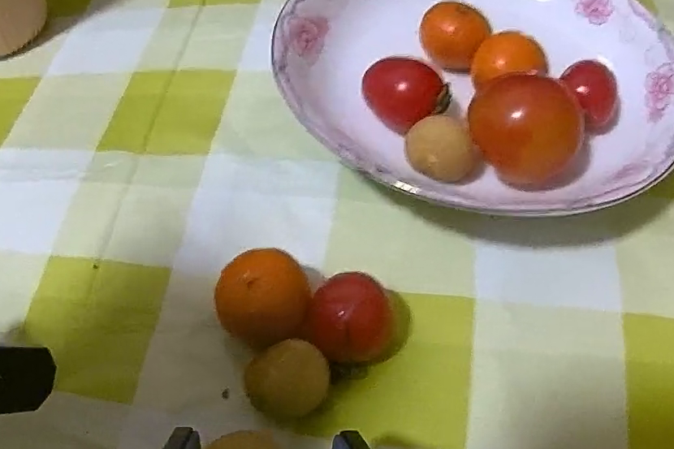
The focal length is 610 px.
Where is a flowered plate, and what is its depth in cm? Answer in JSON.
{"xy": [317, 9], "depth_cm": 25.1}
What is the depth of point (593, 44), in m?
0.23
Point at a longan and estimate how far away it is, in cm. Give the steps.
Pixel: (286, 378)
Endpoints: (250, 402), (327, 361)
Size in pixels = √((327 − 250)² + (402 − 361)²) = 87 px
True size ≈ 2.7 cm
Distance from the camera = focal length × true size ÷ size in pixels = 610 × 2.7 ÷ 87 = 18.9 cm
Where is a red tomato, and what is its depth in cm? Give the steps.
Pixel: (352, 317)
Endpoints: (343, 364), (364, 274)
Size in pixels = √((364 − 343)² + (364 − 274)²) = 92 px
True size ≈ 2.9 cm
Distance from the camera = focal length × true size ÷ size in pixels = 610 × 2.9 ÷ 92 = 19.2 cm
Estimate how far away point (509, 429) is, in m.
0.18
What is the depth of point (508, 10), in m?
0.26
